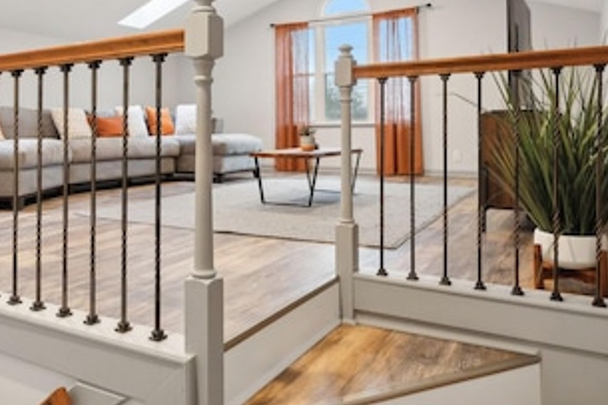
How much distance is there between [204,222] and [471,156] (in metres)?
5.96

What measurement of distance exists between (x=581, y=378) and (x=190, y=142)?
4.68m

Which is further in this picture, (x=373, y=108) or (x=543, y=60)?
(x=373, y=108)

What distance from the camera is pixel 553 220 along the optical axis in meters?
2.16

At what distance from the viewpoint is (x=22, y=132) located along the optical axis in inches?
197

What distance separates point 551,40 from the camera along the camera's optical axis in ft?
21.0

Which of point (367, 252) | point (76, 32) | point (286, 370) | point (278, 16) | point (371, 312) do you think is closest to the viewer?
point (286, 370)

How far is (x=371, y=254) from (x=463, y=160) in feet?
14.7

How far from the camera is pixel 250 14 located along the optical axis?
788 cm

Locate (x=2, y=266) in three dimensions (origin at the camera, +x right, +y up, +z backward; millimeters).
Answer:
(-1379, -292, -2620)

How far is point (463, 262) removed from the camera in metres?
2.90

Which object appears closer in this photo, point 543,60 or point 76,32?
point 543,60

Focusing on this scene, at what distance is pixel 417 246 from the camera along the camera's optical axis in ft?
10.6

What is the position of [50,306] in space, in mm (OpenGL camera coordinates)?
(-810, -329, -1860)

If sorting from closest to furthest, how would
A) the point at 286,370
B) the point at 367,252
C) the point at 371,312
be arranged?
the point at 286,370 < the point at 371,312 < the point at 367,252

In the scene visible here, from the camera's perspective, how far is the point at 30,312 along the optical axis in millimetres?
1811

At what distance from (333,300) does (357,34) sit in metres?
5.67

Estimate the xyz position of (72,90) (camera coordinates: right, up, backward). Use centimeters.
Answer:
(-284, 136, -688)

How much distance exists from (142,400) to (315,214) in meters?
2.58

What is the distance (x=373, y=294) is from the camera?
2297mm

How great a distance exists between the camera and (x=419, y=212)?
14.5ft

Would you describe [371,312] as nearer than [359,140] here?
Yes

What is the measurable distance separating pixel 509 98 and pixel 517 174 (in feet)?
0.99
